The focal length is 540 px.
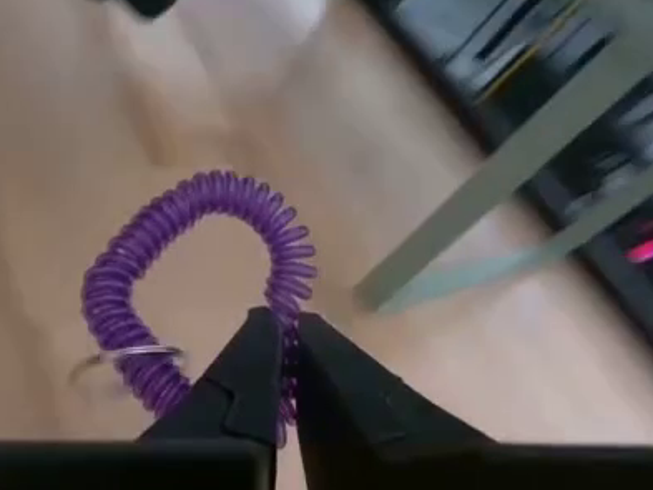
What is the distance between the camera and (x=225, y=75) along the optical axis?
310 millimetres

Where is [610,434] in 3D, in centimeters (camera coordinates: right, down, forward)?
(15.0, 10.2, 31.5)

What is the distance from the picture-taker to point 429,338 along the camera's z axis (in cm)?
27.1

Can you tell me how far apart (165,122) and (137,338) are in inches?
6.83

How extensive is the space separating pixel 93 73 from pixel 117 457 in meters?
0.25

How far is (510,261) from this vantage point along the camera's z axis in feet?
1.23

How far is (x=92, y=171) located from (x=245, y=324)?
141 mm

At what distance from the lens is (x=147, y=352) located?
0.331 ft

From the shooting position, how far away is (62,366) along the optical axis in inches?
6.01

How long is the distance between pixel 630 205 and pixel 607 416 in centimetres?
14.6

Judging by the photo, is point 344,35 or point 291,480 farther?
point 344,35

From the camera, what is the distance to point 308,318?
0.10 m

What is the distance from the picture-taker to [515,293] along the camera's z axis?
35.2 cm

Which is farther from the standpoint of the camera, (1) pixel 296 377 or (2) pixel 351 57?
(2) pixel 351 57

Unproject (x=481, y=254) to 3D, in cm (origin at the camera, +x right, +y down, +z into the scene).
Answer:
(9.4, 0.6, 35.6)

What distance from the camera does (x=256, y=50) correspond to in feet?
1.16

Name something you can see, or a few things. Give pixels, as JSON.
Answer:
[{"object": "small metal ring", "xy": [122, 364]}]

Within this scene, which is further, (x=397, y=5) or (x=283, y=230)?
(x=397, y=5)
